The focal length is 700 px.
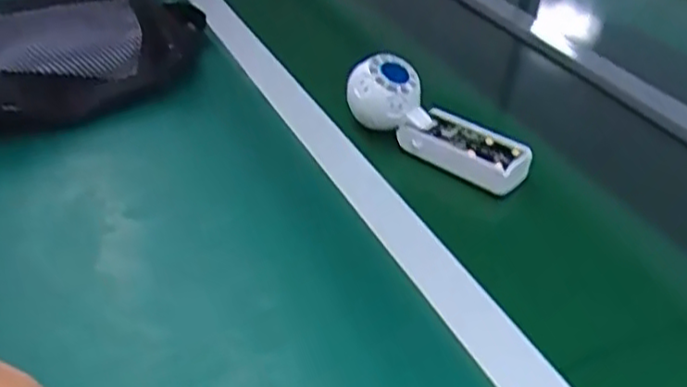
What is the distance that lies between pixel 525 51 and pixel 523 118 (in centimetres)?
14.9

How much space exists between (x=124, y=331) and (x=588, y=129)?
1135mm

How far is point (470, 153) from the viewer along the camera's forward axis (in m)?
0.570

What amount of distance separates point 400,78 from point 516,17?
2.927 feet

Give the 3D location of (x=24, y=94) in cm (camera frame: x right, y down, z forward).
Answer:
(-25.1, -7.8, 55.2)

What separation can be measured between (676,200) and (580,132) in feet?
0.744

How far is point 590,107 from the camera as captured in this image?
1324 millimetres

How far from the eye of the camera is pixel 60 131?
56.7cm

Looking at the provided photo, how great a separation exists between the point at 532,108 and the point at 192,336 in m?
1.140

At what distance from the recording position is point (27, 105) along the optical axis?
554 mm

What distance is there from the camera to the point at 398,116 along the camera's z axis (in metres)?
0.592

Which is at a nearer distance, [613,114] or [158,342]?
[158,342]

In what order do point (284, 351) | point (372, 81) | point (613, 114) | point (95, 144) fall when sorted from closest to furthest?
point (284, 351) → point (95, 144) → point (372, 81) → point (613, 114)

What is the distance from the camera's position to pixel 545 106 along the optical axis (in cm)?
139.5

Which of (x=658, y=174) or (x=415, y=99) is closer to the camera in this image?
(x=415, y=99)

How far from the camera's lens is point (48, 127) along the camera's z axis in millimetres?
561

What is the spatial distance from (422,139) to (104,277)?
272mm

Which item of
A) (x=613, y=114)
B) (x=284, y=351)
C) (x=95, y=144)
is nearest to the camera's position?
(x=284, y=351)

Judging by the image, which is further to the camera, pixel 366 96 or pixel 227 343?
pixel 366 96

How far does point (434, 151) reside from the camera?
58.0cm

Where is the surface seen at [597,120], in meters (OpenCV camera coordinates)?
(0.489, -0.140, 1.347)

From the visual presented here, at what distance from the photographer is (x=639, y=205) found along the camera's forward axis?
4.549 ft

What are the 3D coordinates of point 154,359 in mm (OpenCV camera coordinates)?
(-107, 94, 396)
